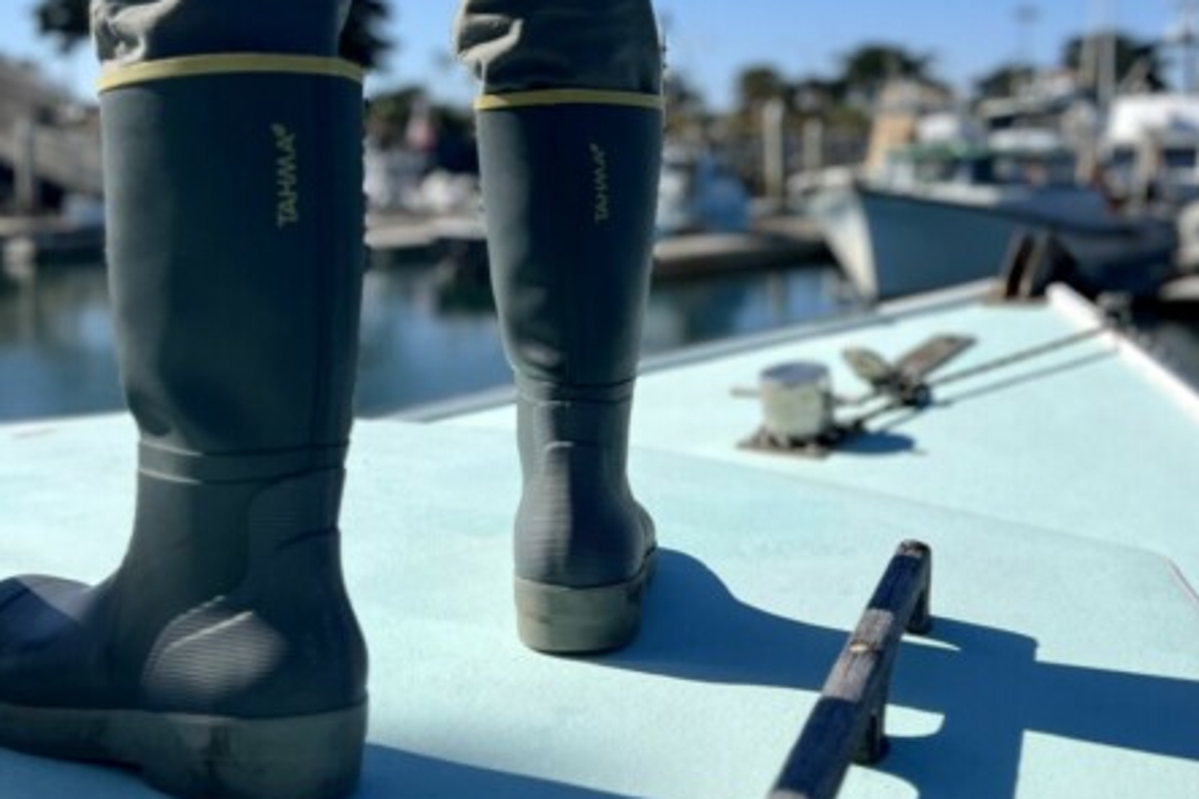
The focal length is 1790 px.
**Question:** How far would I have to move to get from point (71, 743) to the rubber boot near (212, 456) in a straight line? In millimeters, please.
**Answer:** It comes to 191 millimeters.

**Question:** What is the direct line distance between point (212, 226) and the boot sole near (190, 748)? In millimeters, please.
**Answer:** Around 281 millimeters, point to point.

**Question:** Tell me how far into the scene point (212, 226) sits, measured from the camera. In millimeters, please.
**Answer:** Around 952 millimeters.

**Question:** Quick one: depth of the rubber boot near (212, 456)? In millimeters, please.
**Answer:** 960 millimeters.

**Question:** The boot sole near (190, 748) closer than 2000 millimeters to the lens? Return a boolean.
**Answer:** True

**Question:** need distance point (190, 345) to point (179, 299)
In millimeters, please.
**Answer:** About 26 millimeters apart.

**Question:** From the camera, how far is point (71, 743)? In millimeters, please.
**Answer:** 1000 millimeters or so.

